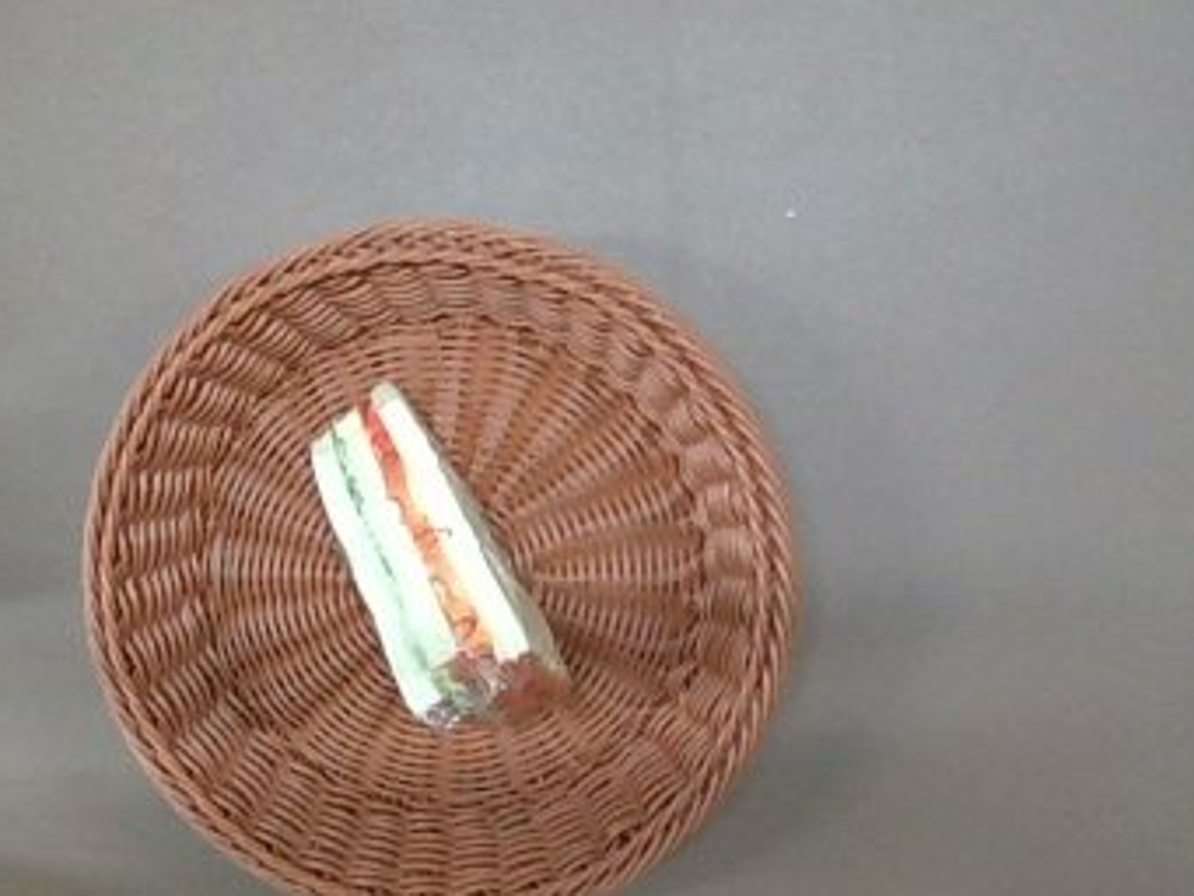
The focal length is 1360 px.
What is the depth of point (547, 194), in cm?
58.5
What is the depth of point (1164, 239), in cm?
57.7
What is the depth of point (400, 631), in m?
0.50
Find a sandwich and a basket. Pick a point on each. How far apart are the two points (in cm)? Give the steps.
Sandwich: at (470, 645), depth ~ 48.7 cm
Basket: at (611, 446), depth ~ 58.9 cm
Gap in the image plane ~ 9.5 cm
Depth gap = 58.9 - 48.7 = 10.2 cm
Distance = sqrt(gap in the image plane**2 + depth gap**2) = sqrt(9.5**2 + 10.2**2) = 13.9 cm
